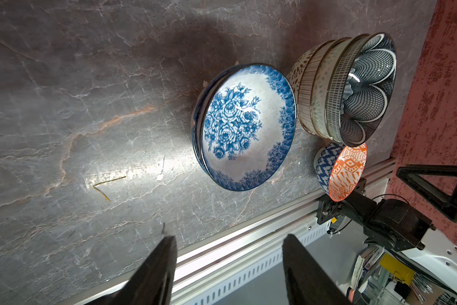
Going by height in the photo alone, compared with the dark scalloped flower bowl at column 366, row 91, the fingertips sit lower.
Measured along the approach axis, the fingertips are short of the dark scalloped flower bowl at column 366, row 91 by 7 inches.
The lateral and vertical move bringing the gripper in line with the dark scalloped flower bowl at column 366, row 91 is 7 inches to the right and 1 inch up.
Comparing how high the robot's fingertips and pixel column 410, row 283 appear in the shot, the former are higher.
